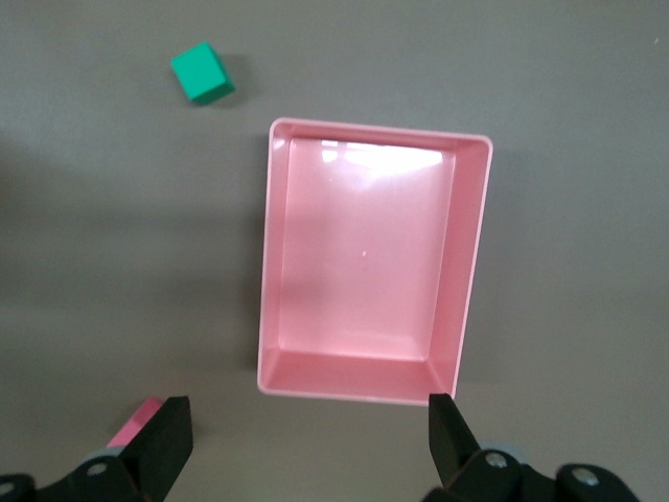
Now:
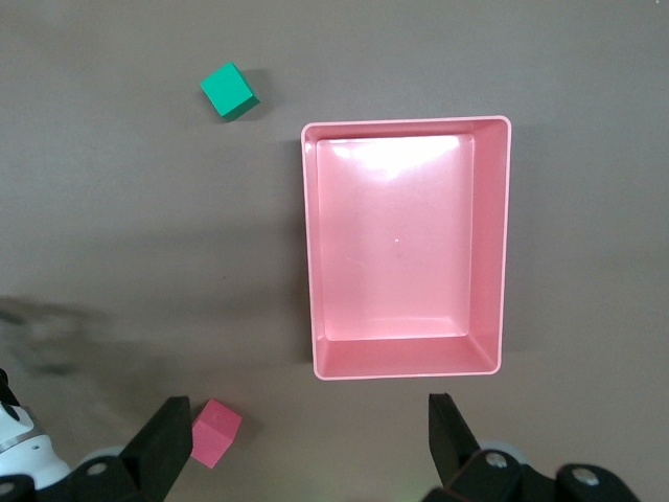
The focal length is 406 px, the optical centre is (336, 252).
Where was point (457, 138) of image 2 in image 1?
[438, 154]
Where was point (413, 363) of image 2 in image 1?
[364, 384]
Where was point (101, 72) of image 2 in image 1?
[66, 34]
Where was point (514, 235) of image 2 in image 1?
[486, 262]
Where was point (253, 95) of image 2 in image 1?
[226, 82]
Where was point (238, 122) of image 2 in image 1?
[210, 109]
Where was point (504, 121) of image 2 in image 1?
[486, 143]
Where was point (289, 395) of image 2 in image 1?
[232, 403]
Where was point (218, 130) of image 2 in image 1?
[187, 114]
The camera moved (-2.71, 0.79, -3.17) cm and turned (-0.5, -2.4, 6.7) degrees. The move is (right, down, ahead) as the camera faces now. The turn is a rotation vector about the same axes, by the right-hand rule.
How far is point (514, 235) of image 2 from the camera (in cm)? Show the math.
In image 1: (486, 262)
Lens distortion: small
Without the rotation = (486, 262) rotated by (0.5, 2.4, -6.7) degrees = (506, 240)
Parallax in x = 506 - 514 = -8 px, too small to triangulate
Depth ~ 58.3 cm
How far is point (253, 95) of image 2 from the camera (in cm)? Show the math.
In image 1: (226, 82)
Lens distortion: small
Without the rotation = (226, 82) rotated by (0.5, 2.4, -6.7) degrees = (225, 93)
Parallax in x = 225 - 253 = -28 px
Pixels from centre = 225 - 336 = -111 px
Depth = (focal length * move right - pixels from centre * move ahead) / parallax = (406 * (-2.71) - (-111) * (-3.17)) / (-28) = (-1100.26 - 351.87) / (-28) = -1452.13 / (-28) = 51.9 cm
